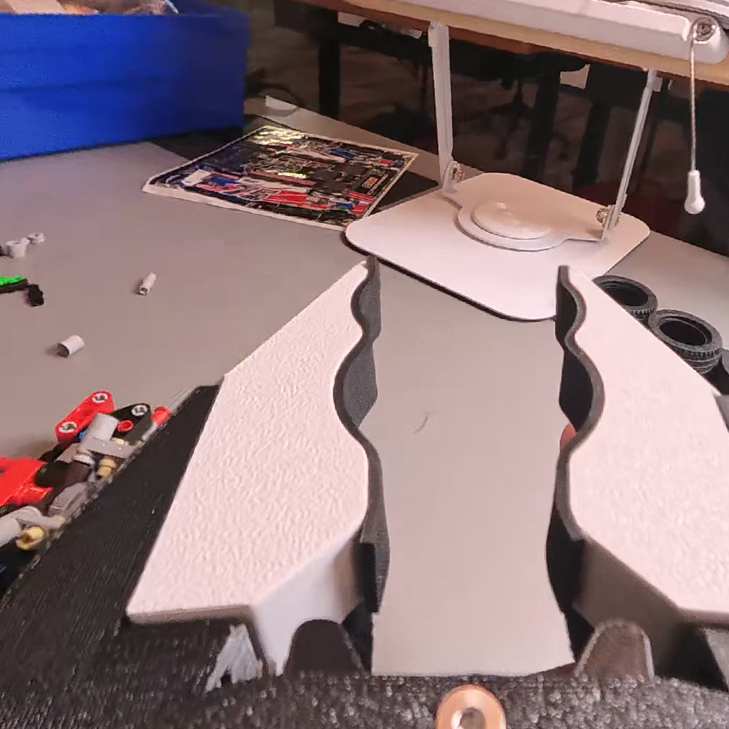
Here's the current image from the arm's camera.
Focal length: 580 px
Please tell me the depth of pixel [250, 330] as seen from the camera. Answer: 320 mm
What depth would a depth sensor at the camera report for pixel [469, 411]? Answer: 271 mm
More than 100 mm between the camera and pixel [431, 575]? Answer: yes
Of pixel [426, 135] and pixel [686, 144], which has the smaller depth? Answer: pixel [426, 135]
